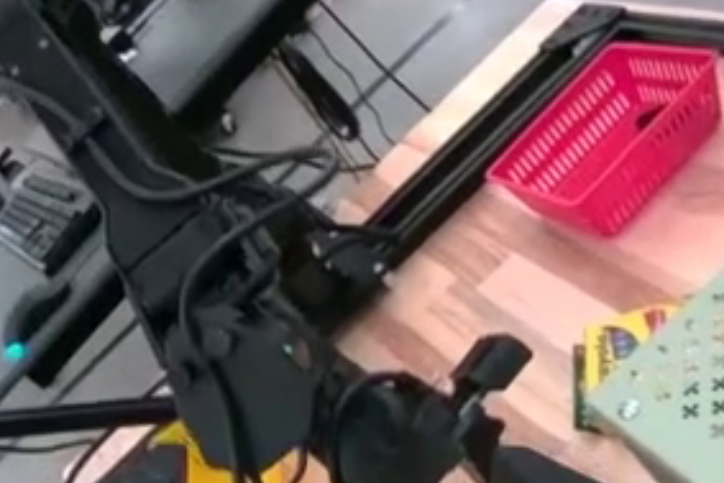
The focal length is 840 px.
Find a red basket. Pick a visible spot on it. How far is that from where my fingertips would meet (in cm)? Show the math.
Where the fingertips would meet: at (343, 479), depth: about 10.9 cm
Red basket: at (656, 129), depth: about 58.8 cm
Ahead = object depth - fingertip depth = 58.8 - 10.9 = 47.9 cm
Right of the fingertips: about 26.9 cm
Down from the fingertips: about -16.6 cm
Straight-line distance = sqrt(ahead^2 + right^2 + down^2) = sqrt(47.9^2 + 26.9^2 + (-16.6)^2) = 57.4 cm
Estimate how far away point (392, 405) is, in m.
0.39
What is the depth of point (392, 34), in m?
3.47
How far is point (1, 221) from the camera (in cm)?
158.1
